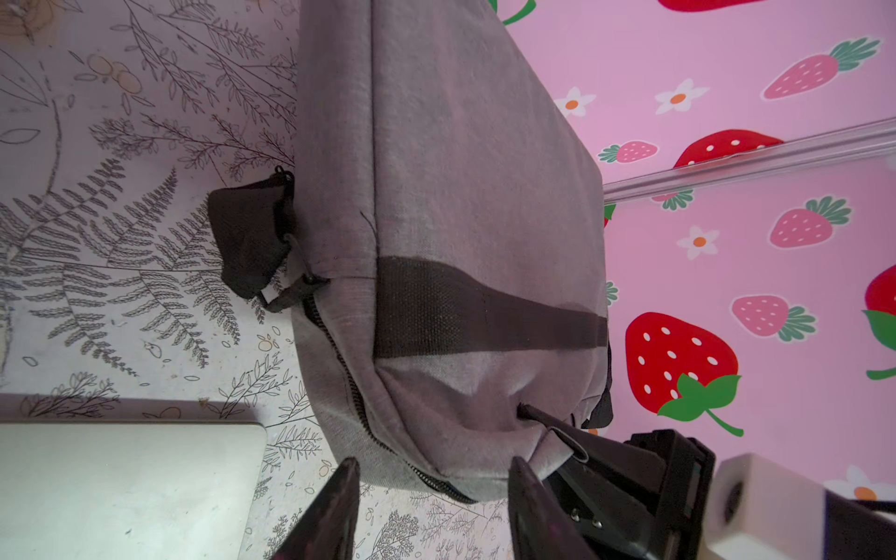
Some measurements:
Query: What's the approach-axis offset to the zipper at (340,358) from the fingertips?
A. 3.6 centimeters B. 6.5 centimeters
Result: A
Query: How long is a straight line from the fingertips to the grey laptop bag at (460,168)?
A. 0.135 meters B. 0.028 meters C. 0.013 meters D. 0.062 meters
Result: A
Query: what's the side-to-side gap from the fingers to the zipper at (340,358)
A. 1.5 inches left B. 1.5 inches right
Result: A
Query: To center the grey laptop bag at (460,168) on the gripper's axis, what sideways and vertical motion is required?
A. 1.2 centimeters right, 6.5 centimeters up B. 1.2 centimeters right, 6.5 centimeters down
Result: A
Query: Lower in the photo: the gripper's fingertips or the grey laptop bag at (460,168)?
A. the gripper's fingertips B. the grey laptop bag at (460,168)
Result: A
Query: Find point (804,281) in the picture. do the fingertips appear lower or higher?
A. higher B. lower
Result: B
